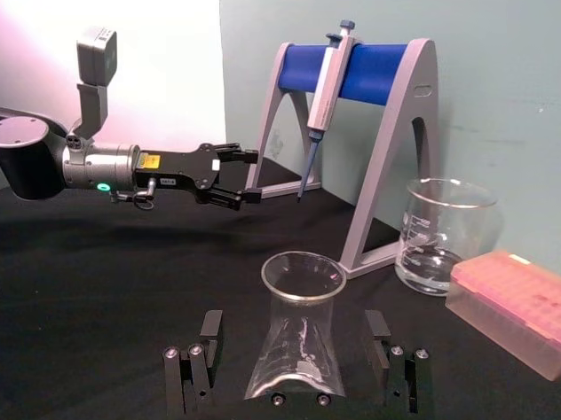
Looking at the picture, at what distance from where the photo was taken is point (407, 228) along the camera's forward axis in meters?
0.406

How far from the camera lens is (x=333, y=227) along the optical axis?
1.843 feet

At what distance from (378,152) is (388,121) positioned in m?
0.035

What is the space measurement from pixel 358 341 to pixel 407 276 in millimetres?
119

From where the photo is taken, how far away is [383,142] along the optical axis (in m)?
0.390

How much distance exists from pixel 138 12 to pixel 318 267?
1002mm

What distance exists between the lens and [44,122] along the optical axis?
0.387 metres

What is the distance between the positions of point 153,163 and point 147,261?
0.135 metres

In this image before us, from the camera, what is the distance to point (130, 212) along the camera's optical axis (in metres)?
0.597

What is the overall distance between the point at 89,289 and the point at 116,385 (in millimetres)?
153

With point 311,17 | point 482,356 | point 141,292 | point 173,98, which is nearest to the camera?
point 482,356

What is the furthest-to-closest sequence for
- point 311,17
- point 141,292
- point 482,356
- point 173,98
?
1. point 173,98
2. point 311,17
3. point 141,292
4. point 482,356

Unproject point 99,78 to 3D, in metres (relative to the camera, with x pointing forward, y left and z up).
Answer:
(0.318, 0.166, 0.121)

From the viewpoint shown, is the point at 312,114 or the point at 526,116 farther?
the point at 312,114

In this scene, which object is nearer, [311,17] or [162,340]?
[162,340]

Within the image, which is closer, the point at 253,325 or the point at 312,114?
the point at 253,325

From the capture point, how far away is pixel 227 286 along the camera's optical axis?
0.413 metres

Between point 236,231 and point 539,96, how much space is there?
40.9 cm

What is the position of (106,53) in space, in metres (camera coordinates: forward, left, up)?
(0.307, 0.155, 0.139)

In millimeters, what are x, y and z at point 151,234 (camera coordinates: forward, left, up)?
(526, 195, -37)

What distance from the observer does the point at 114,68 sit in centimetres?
33.9

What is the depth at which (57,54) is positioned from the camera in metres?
0.887

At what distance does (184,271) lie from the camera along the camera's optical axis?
44.0 centimetres
